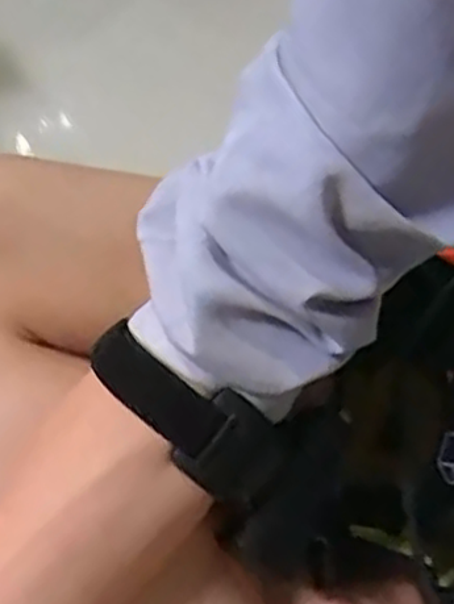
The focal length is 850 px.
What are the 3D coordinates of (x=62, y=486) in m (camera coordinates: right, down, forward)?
(-0.061, 0.067, 0.324)

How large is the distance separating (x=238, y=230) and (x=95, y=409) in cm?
9.4

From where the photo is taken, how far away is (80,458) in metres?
0.327

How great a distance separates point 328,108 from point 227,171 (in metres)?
0.043

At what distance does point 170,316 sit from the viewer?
12.50 inches

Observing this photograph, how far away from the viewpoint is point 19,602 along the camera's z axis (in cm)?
31.5

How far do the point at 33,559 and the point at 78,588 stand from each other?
0.062ft

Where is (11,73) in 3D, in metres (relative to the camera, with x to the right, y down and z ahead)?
(-0.226, -0.239, 0.853)

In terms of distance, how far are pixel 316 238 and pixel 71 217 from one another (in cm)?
13.2

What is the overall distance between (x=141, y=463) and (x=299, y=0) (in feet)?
0.578

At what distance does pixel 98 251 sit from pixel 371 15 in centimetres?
16.4

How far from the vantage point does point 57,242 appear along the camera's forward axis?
0.372 metres

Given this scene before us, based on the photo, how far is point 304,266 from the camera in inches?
11.68

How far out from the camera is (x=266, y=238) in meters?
0.296

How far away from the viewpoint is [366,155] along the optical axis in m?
0.289

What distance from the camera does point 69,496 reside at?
32.0 cm

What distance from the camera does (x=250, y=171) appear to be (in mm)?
296

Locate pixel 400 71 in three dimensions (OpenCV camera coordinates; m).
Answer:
(0.056, -0.075, 0.273)
